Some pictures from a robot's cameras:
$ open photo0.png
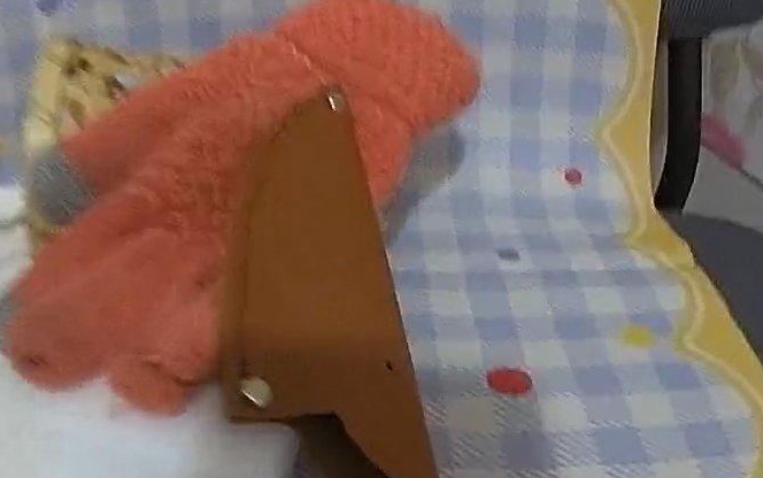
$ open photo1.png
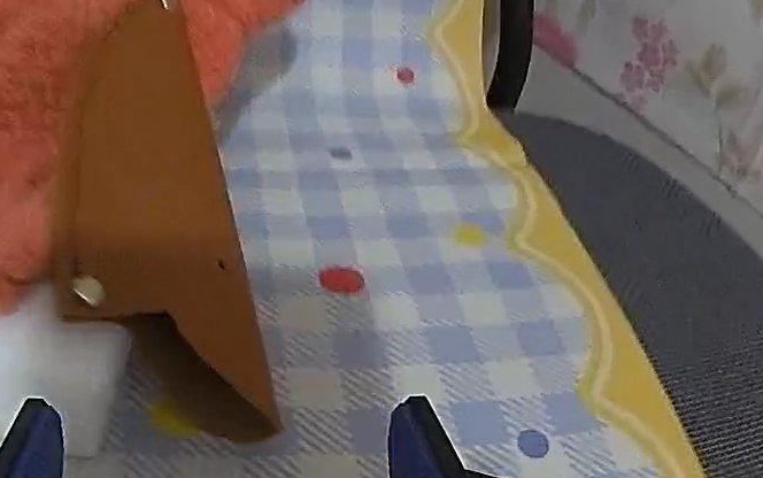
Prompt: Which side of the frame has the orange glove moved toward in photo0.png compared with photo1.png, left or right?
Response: Right.

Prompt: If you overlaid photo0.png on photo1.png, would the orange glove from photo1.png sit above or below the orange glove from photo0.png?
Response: Above.

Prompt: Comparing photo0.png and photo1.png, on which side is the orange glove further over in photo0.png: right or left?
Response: Right.

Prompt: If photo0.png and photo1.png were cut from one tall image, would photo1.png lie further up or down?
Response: Down.

